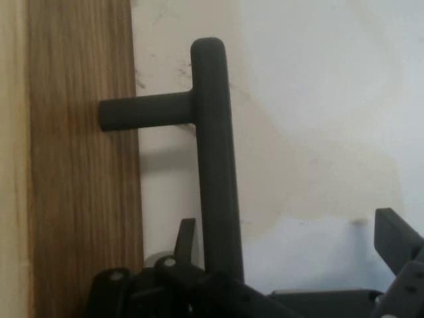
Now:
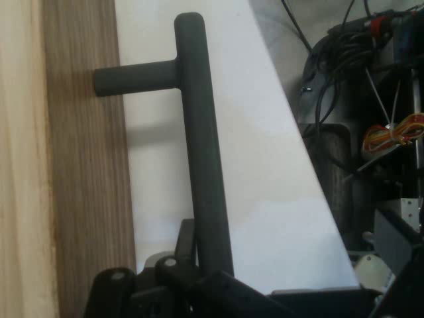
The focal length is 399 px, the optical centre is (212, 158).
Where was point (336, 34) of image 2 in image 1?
out of view
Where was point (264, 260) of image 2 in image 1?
out of view
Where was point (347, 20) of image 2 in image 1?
out of view
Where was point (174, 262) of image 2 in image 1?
on the gripper
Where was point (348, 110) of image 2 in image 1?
out of view
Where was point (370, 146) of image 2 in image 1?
out of view
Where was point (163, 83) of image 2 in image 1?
moved
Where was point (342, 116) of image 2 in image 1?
out of view
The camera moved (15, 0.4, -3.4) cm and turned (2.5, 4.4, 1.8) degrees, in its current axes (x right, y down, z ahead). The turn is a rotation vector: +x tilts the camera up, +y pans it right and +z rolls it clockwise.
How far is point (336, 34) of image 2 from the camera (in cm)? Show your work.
Match in image 1: out of view, so can't triangulate
Depth ≈ 64.9 cm
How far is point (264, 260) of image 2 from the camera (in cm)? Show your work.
Match in image 1: out of view, so can't triangulate
Depth ≈ 23.5 cm
